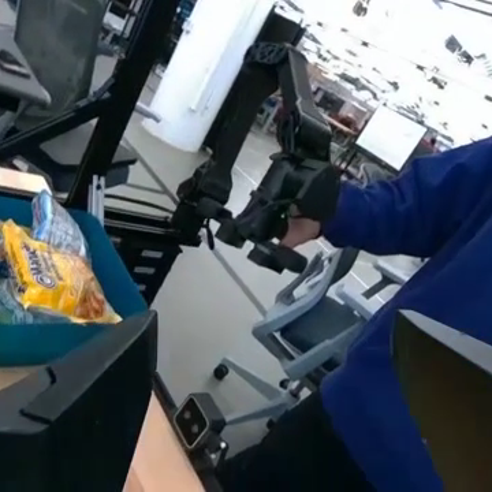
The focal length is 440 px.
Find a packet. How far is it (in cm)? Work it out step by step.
Pixel: (53, 282)
Opposite edges: (7, 260), (115, 313)
Span in pixels = sqrt((115 - 7)^2 + (313 - 260)^2) = 120 px
Actual span: about 12.7 cm
Distance from the camera = focal length * actual span / span in pixels = 440 * 12.7 / 120 = 46.6 cm
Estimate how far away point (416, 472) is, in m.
0.563
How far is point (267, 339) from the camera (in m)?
1.519
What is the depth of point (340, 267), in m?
1.492
